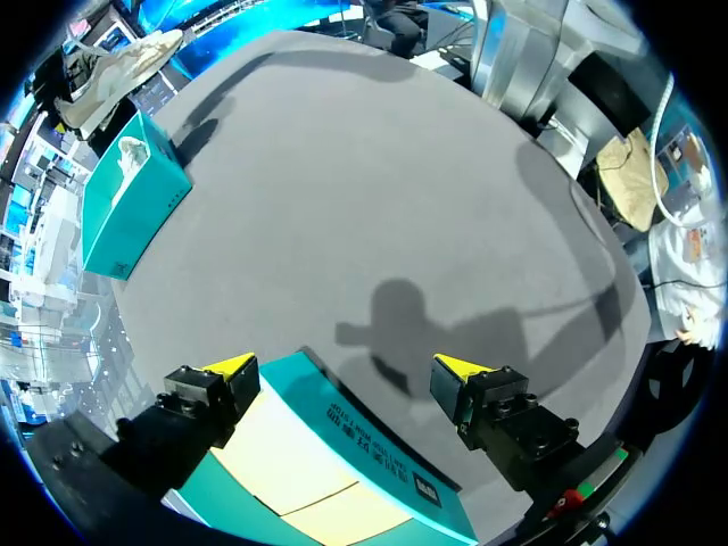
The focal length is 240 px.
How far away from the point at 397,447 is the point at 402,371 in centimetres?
12.1

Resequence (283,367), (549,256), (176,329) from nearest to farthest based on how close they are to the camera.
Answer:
1. (283,367)
2. (549,256)
3. (176,329)

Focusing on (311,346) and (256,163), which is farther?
(256,163)

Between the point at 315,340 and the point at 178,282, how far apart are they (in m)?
0.30

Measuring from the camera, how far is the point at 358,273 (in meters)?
0.34

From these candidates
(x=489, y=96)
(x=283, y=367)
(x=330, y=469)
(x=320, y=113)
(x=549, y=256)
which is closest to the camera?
(x=283, y=367)

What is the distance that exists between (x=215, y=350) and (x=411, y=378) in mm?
312

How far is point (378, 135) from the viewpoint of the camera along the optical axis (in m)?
0.38

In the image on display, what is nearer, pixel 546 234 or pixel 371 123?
pixel 546 234

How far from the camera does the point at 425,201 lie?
1.150 feet

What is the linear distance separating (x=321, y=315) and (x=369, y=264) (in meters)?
0.10

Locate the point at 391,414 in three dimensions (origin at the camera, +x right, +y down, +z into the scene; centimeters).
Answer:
(5.0, 20.1, 29.6)

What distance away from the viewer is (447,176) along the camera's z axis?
1.165ft

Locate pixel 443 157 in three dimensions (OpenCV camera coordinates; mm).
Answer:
(149, -198, 363)

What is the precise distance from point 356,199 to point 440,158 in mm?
166

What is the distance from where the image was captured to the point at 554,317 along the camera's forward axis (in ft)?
0.96

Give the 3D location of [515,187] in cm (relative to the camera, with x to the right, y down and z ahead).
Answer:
(28.3, -15.2, 34.0)

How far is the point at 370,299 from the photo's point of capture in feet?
1.08

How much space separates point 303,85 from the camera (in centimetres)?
43.7

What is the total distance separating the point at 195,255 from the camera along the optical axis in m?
0.37

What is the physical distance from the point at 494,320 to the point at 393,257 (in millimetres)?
178

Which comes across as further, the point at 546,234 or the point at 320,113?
the point at 320,113

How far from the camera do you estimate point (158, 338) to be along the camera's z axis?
35.1 centimetres
